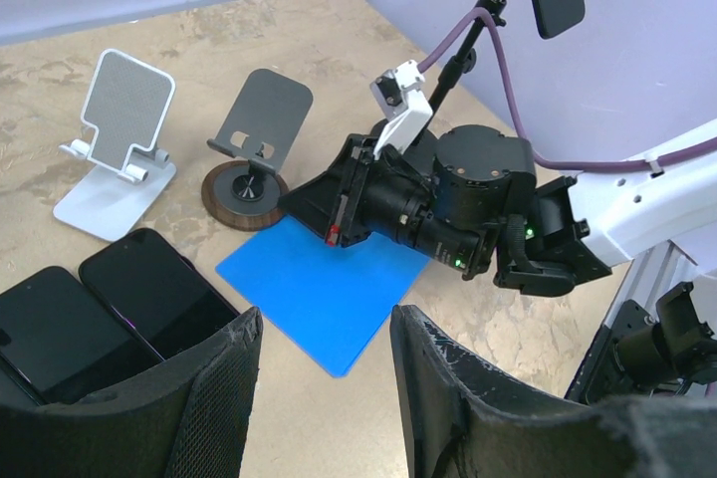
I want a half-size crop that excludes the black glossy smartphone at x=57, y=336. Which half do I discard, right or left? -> Left
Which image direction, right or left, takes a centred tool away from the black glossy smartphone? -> Right
